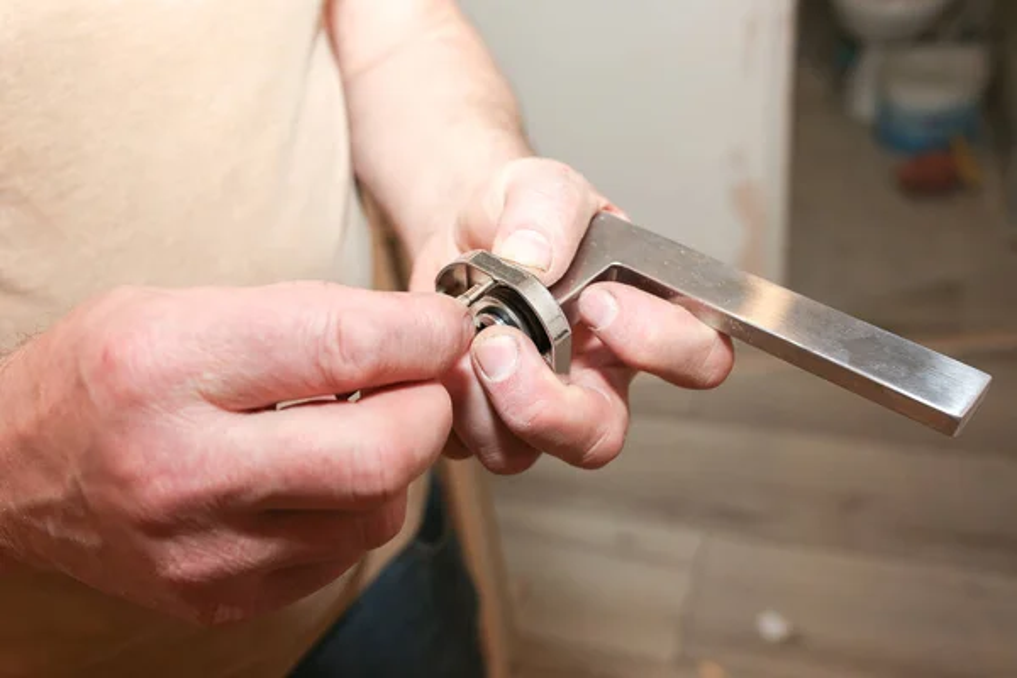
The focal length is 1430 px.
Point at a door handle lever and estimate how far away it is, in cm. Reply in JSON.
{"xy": [721, 311], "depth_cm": 38.0}
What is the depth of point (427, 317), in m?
0.353
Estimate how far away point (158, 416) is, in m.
0.336
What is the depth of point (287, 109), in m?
0.415
